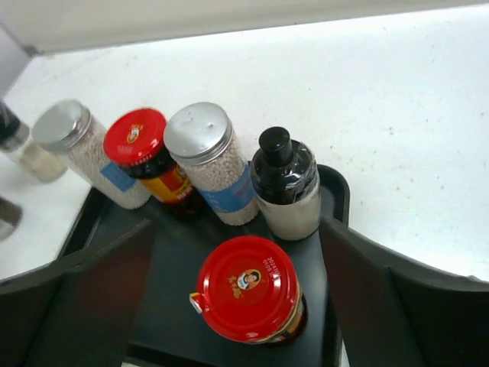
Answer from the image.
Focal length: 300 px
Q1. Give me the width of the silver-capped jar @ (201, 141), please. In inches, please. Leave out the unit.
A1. 2.1

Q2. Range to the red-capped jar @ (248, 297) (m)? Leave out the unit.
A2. 0.186

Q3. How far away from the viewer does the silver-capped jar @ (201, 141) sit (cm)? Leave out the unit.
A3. 24.2

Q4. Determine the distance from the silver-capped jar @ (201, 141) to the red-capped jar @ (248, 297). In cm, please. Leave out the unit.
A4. 12.5

